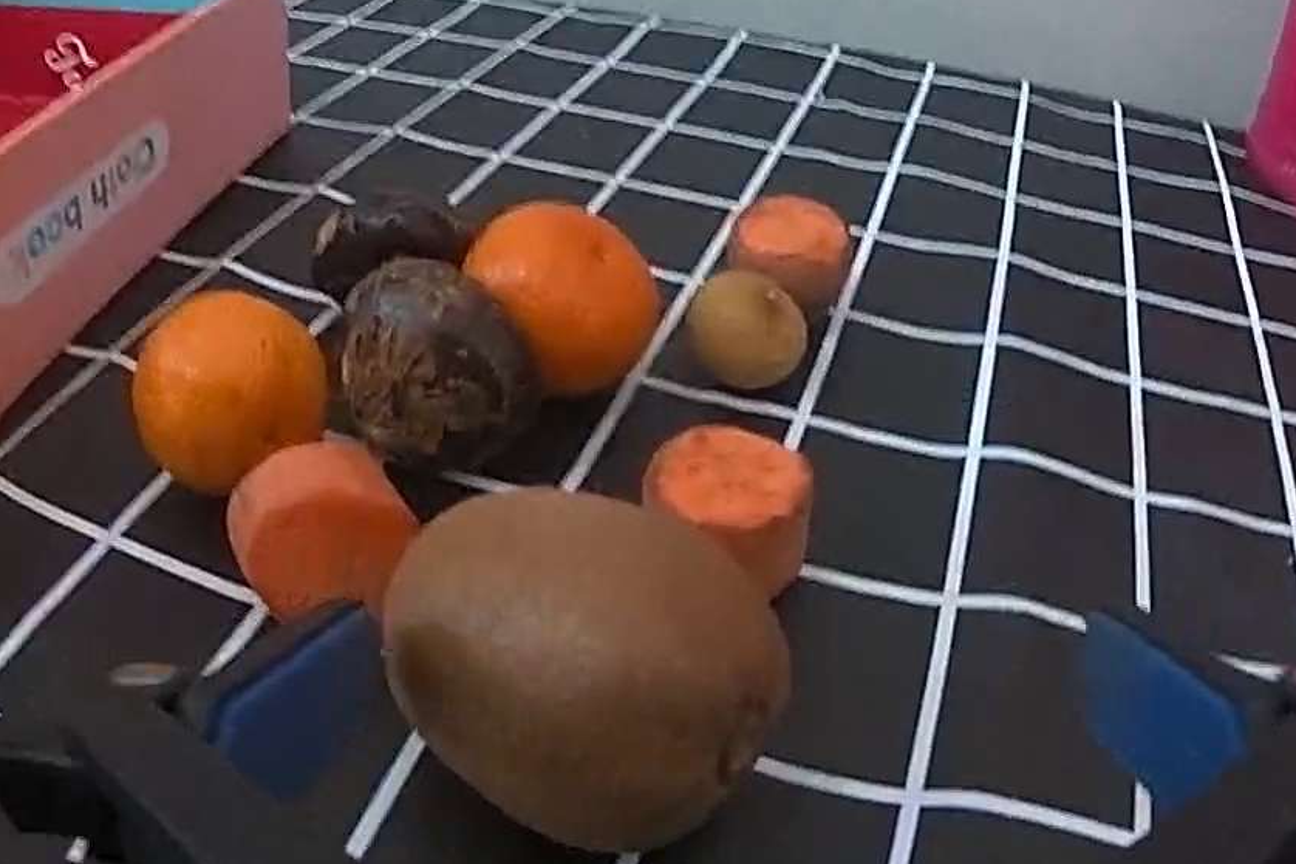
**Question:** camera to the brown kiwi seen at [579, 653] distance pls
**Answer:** 0.143m

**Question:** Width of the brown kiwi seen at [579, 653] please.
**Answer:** 0.056m

